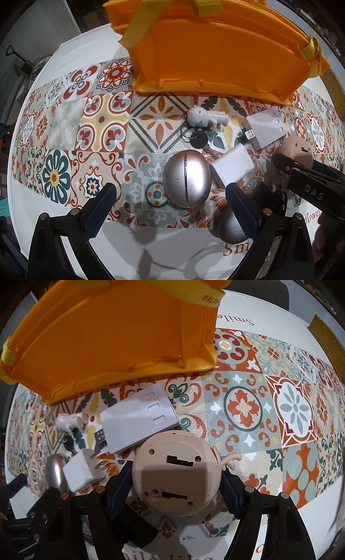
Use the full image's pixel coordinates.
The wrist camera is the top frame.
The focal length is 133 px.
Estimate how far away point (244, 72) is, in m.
0.140
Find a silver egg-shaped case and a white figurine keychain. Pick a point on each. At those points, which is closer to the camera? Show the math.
Silver egg-shaped case: at (186, 179), depth ≈ 12.8 cm
White figurine keychain: at (207, 119), depth ≈ 15.0 cm
Compare the depths: 12.8 < 15.0
Answer: silver egg-shaped case
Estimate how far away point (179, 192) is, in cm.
12.7
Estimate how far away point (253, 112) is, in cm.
17.6
